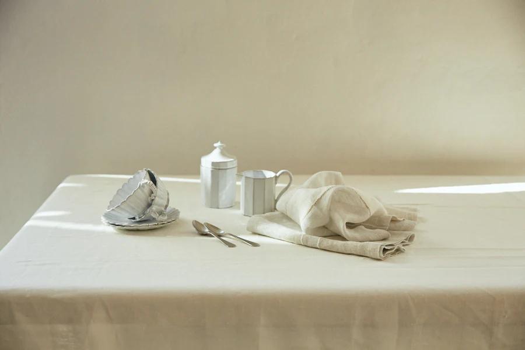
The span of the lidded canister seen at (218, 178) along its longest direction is 14 cm.
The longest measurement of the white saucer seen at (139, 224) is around 15 cm.
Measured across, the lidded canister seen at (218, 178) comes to 7 cm.
